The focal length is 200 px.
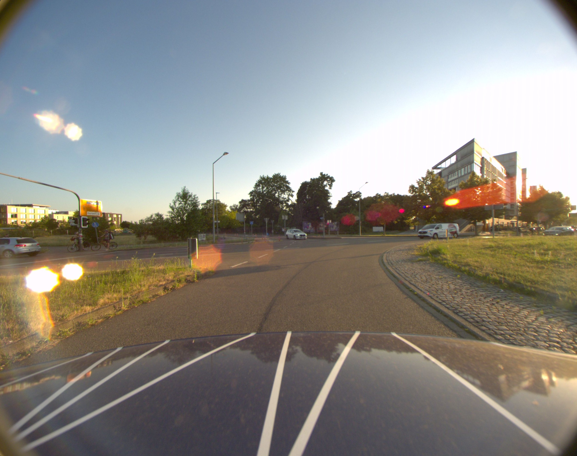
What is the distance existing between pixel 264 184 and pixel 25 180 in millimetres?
51774

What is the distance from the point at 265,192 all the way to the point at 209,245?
48.3m

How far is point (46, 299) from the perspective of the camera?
451 centimetres

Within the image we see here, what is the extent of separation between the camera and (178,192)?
29174mm

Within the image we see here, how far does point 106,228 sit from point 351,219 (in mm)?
52037

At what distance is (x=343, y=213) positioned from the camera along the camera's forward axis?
5716 cm

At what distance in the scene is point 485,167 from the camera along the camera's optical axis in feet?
231

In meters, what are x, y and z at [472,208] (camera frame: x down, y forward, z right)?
(-4.05, 37.95, 34.21)

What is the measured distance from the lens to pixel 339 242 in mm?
22250

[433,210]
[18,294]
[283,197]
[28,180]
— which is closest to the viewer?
[18,294]

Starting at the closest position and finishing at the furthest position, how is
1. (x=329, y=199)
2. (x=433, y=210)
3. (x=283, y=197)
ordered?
(x=433, y=210), (x=329, y=199), (x=283, y=197)

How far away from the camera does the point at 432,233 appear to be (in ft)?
84.2

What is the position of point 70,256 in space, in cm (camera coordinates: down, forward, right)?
(203, 1557, -1685)

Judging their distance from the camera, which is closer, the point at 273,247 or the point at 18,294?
the point at 18,294

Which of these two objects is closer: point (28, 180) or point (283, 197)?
point (28, 180)

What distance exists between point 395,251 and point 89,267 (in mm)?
16874

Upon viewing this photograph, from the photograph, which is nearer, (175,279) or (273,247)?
(175,279)

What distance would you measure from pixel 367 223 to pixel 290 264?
65200 millimetres

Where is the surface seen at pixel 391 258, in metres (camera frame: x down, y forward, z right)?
(1.38, 10.03, 5.07)

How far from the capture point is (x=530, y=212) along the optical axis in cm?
5092

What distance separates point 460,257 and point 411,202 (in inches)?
1502

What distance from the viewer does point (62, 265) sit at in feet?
35.6

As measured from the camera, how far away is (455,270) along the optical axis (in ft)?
21.1
